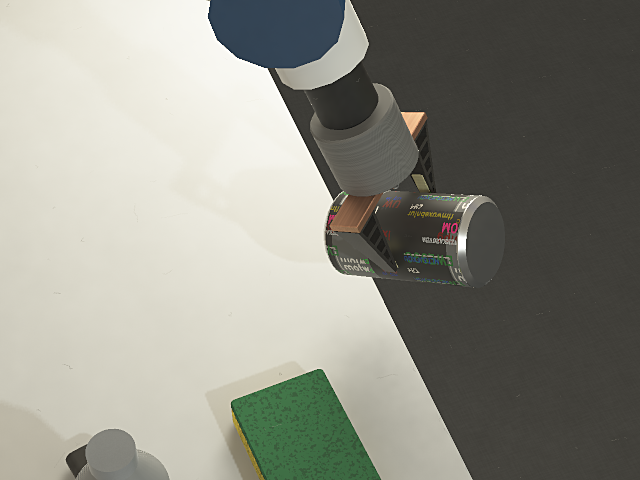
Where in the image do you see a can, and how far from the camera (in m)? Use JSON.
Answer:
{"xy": [427, 239], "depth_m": 0.921}

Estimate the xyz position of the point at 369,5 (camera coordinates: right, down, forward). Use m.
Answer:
(0.103, -0.488, 2.716)

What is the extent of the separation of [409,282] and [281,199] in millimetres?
1133

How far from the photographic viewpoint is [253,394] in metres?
0.958

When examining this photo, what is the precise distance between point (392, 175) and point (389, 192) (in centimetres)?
7.7

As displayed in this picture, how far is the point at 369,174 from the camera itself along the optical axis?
88.7cm

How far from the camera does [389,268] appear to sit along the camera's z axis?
36.93 inches

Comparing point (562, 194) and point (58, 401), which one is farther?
point (562, 194)

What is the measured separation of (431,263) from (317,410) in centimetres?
13.6

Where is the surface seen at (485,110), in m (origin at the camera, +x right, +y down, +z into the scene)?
(0.318, -0.249, 2.504)

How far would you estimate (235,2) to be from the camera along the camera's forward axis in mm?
781

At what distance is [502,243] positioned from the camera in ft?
3.123

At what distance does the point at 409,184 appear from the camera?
93.75 inches

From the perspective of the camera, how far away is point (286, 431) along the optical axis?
0.937m

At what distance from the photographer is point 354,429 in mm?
938

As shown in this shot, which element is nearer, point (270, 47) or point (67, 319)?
point (270, 47)

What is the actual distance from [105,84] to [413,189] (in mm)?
1214

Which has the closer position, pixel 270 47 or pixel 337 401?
pixel 270 47
